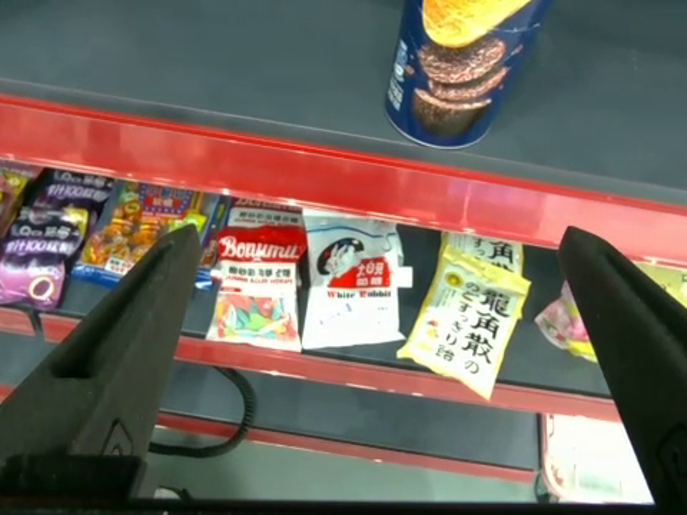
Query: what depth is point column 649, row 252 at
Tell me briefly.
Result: Seen from the camera, point column 649, row 252 lies at a depth of 0.297 meters.
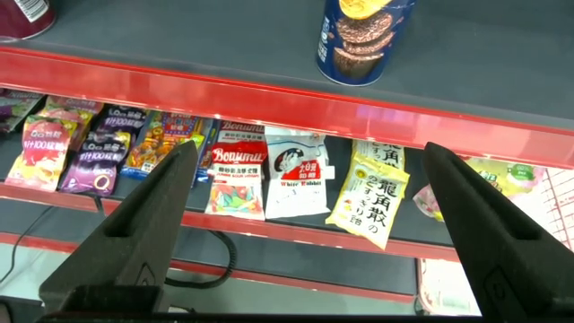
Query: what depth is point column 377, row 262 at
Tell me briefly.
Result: Seen from the camera, point column 377, row 262 lies at a depth of 0.979 meters.
